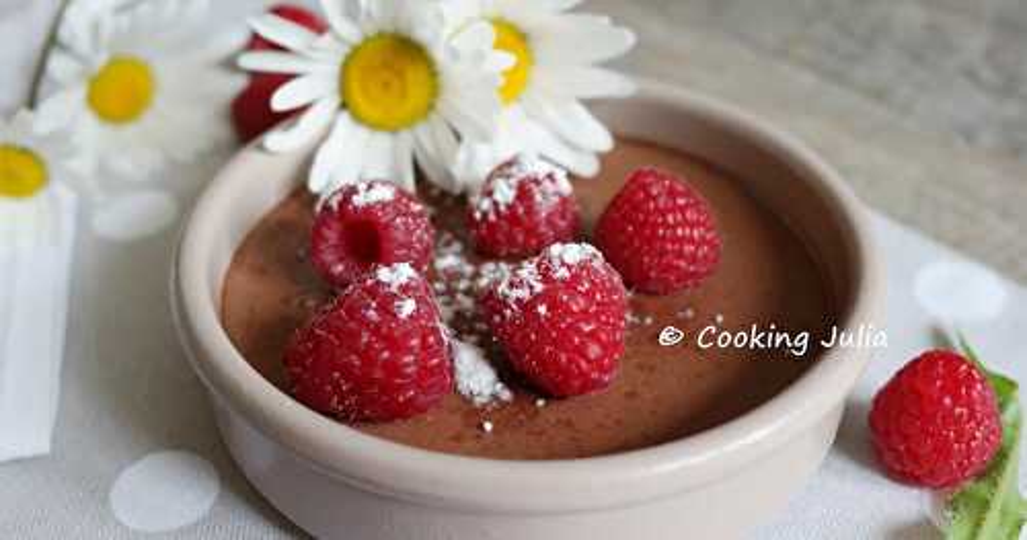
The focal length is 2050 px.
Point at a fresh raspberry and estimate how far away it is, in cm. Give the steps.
Position in the image: (372, 352)
Edges: (298, 399), (438, 311)
Span in pixels = sqrt((438 - 298)^2 + (399 - 311)^2) = 165 px
True span ≈ 2.3 cm
Distance from the camera = focal length * true span / span in pixels = 2050 * 2.3 / 165 = 28.6 cm
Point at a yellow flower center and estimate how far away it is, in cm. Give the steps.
Position in the image: (389, 83)
Edges: (348, 56), (432, 109)
Span in pixels = sqrt((432 - 348)^2 + (109 - 56)^2) = 99 px
True span ≈ 1.7 cm
Distance from the camera = focal length * true span / span in pixels = 2050 * 1.7 / 99 = 35.2 cm
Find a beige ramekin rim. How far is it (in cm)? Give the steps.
Position in the image: (530, 475)
Edges: (222, 401), (863, 352)
Span in pixels = sqrt((863 - 222)^2 + (401 - 352)^2) = 643 px
True span ≈ 8.9 cm
Distance from the camera = focal length * true span / span in pixels = 2050 * 8.9 / 643 = 28.4 cm
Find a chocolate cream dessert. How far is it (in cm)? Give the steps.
Position in the image: (645, 366)
Edges: (222, 317), (830, 325)
Span in pixels = sqrt((830 - 222)^2 + (325 - 317)^2) = 608 px
True span ≈ 9.4 cm
Distance from the camera = focal length * true span / span in pixels = 2050 * 9.4 / 608 = 31.7 cm
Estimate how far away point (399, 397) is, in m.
0.291
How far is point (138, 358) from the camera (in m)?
0.337
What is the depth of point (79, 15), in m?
0.365
